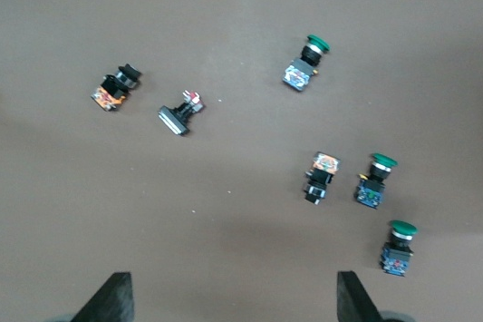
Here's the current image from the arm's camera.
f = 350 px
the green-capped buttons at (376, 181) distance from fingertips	41.1cm.
